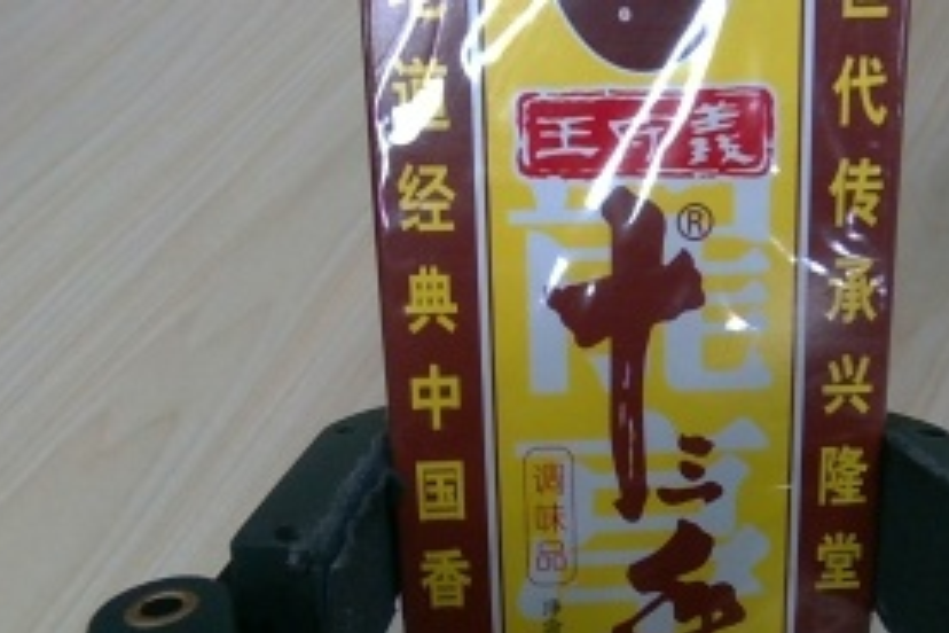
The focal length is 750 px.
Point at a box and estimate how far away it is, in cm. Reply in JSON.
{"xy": [637, 149], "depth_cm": 7.8}
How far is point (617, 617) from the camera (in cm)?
8.6
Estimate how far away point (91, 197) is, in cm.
26.6
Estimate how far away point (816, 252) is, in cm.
8.2
